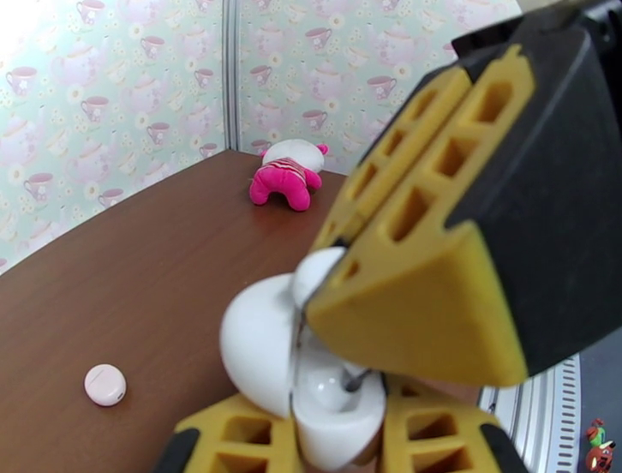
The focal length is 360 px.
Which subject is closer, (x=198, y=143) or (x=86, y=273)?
(x=86, y=273)

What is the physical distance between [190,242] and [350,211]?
0.516 meters

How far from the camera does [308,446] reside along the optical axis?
0.068 meters

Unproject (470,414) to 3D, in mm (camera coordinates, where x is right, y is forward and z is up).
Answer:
(33, 64, -39)

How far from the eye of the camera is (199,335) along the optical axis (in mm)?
393

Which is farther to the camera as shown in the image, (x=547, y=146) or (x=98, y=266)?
(x=98, y=266)

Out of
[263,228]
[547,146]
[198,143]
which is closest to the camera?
[547,146]

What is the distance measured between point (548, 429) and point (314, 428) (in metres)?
0.345

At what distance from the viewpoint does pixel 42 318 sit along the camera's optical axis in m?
0.380

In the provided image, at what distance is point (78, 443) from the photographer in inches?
9.64

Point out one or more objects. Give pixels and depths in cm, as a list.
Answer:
- open charging case [258,347]: 7.0 cm

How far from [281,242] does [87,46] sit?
1.803 ft

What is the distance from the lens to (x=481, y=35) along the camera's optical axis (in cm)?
8.3

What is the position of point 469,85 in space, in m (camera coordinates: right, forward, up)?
(0.035, 0.070, 0.034)

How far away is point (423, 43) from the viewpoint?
25.43 inches

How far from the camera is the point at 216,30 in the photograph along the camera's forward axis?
0.822 m

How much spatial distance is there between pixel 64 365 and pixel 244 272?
0.936 ft

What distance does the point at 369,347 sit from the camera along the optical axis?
0.203ft
